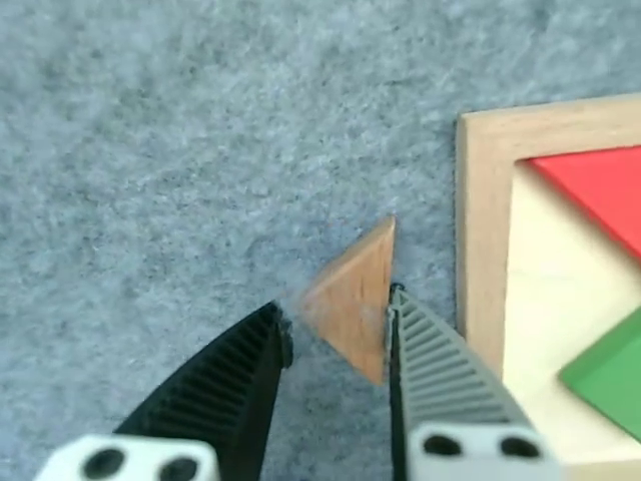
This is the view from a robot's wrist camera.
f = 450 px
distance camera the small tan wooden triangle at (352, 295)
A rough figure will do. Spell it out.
eleven centimetres

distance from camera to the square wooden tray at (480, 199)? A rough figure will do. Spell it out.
ten centimetres

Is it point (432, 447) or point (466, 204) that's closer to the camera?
point (432, 447)

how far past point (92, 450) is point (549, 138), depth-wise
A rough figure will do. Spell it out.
two centimetres

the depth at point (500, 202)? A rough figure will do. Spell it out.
ten centimetres

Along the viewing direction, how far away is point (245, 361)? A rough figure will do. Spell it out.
ten centimetres

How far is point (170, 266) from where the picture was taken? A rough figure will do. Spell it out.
twelve centimetres

